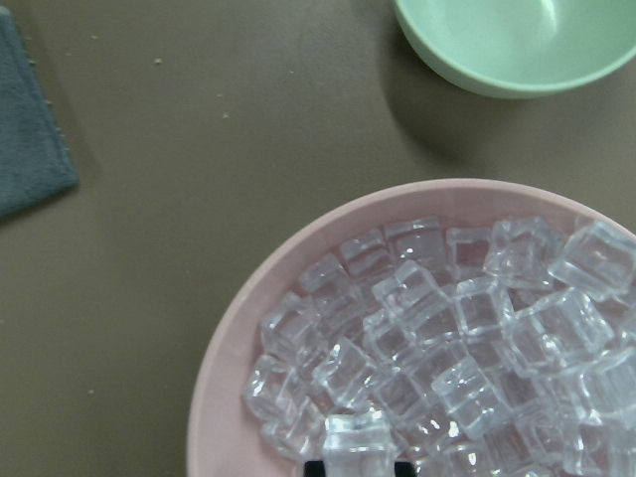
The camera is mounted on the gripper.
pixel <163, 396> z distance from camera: 10 in.
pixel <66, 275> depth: 11 in.
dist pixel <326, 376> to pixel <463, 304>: 3 in.
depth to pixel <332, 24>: 11 in.
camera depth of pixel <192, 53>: 11 in.
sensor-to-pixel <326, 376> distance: 8 in.
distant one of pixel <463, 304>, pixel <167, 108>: Pixel <167, 108>.
